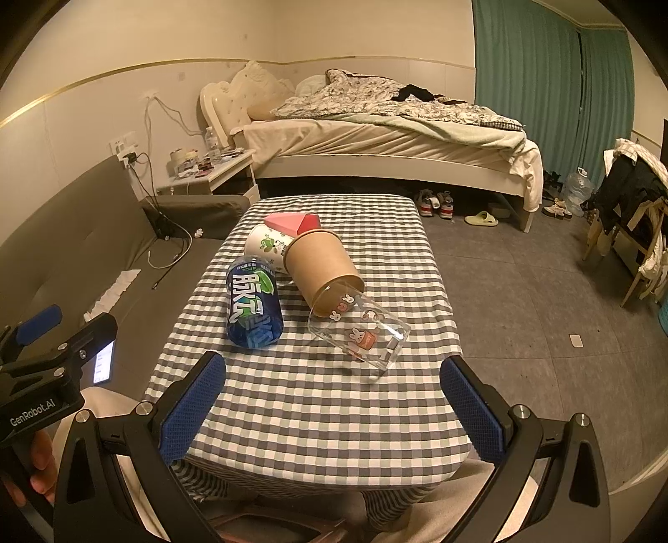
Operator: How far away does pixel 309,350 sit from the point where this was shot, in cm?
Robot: Close to 29.7 cm.
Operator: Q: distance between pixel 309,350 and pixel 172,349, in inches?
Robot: I get 7.7 in.
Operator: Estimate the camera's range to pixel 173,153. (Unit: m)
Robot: 1.026 m.
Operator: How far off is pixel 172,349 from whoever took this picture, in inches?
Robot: Its depth is about 11.7 in.
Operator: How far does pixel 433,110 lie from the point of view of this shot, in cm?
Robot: Approximately 121.8 cm.
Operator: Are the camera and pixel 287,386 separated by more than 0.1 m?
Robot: Yes.
